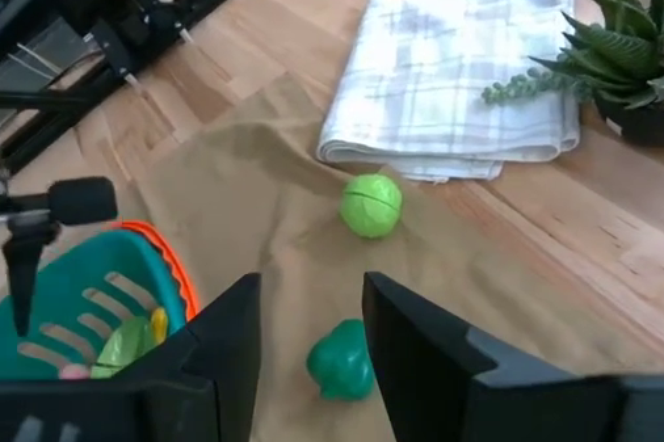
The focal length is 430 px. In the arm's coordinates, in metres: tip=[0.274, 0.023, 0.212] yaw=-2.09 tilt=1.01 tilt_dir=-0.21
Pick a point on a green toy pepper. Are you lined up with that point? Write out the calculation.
Green toy pepper: pixel (340, 369)
Where the gripper would land if lowered vertically: (439, 414)
Gap right in the image ≈ -0.052 m
Gap up in the image ≈ 0.024 m
Image right, in the arm's axes = (cos(yaw), sin(yaw)) = (cos(-2.09), sin(-2.09)) = (-0.496, -0.868)
Image up, in the arm's axes = (-sin(yaw), cos(yaw)) = (0.868, -0.496)
Move = gap right * image right + gap up * image up = -0.052 * (-0.496, -0.868) + 0.024 * (0.868, -0.496) = (0.047, 0.033) m
Target = tip + move = (0.274, 0.023) + (0.047, 0.033) = (0.321, 0.056) m
Length of the move = sqrt(0.047^2 + 0.033^2) = 0.057 m
Lined up (within 0.02 m)? 0.057 >= 0.02, so no
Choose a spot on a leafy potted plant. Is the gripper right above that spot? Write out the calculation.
Leafy potted plant: pixel (620, 66)
Where the gripper would land if lowered vertically: (439, 414)
Gap right in the image ≈ 0.154 m
Gap up in the image ≈ 0.177 m
Image right, in the arm's axes = (cos(yaw), sin(yaw)) = (cos(-2.09), sin(-2.09)) = (-0.496, -0.868)
Image up, in the arm's axes = (-sin(yaw), cos(yaw)) = (0.868, -0.496)
Move = gap right * image right + gap up * image up = 0.154 * (-0.496, -0.868) + 0.177 * (0.868, -0.496) = (0.077, -0.221) m
Target = tip + move = (0.274, 0.023) + (0.077, -0.221) = (0.351, -0.198) m
Length of the move = sqrt(0.077^2 + (-0.221)^2) = 0.234 m
Lined up (within 0.02 m)? 0.234 >= 0.02, so no
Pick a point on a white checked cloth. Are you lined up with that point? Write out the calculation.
White checked cloth: pixel (450, 32)
Where the gripper would land if lowered vertically: (439, 414)
Gap right in the image ≈ 0.081 m
Gap up in the image ≈ 0.331 m
Image right, in the arm's axes = (cos(yaw), sin(yaw)) = (cos(-2.09), sin(-2.09)) = (-0.496, -0.868)
Image up, in the arm's axes = (-sin(yaw), cos(yaw)) = (0.868, -0.496)
Move = gap right * image right + gap up * image up = 0.081 * (-0.496, -0.868) + 0.331 * (0.868, -0.496) = (0.247, -0.234) m
Target = tip + move = (0.274, 0.023) + (0.247, -0.234) = (0.521, -0.211) m
Length of the move = sqrt(0.247^2 + (-0.234)^2) = 0.340 m
Lined up (within 0.02 m)? 0.340 >= 0.02, so no
